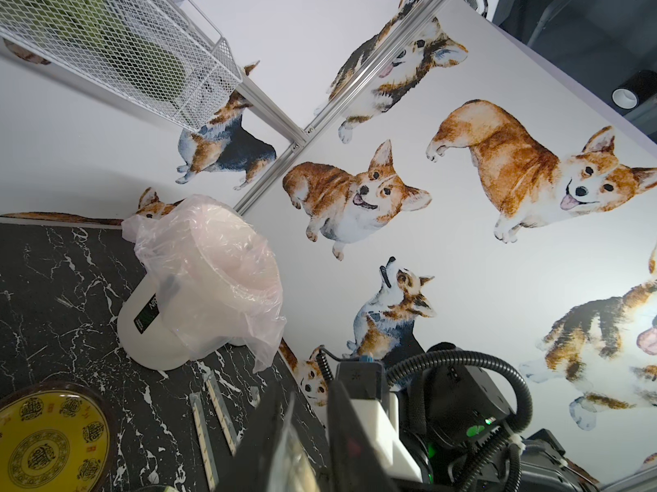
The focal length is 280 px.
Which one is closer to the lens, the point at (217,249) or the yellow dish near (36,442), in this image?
the yellow dish near (36,442)
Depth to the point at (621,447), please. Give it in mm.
607 millimetres or so.
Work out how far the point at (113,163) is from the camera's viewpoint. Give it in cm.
About 50.8 centimetres from the camera.
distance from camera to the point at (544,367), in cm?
The point at (544,367) sits about 65.1 centimetres away.
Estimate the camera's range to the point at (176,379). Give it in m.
About 0.489 metres from the camera.
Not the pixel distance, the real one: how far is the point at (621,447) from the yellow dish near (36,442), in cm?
They're about 98.5 centimetres apart.
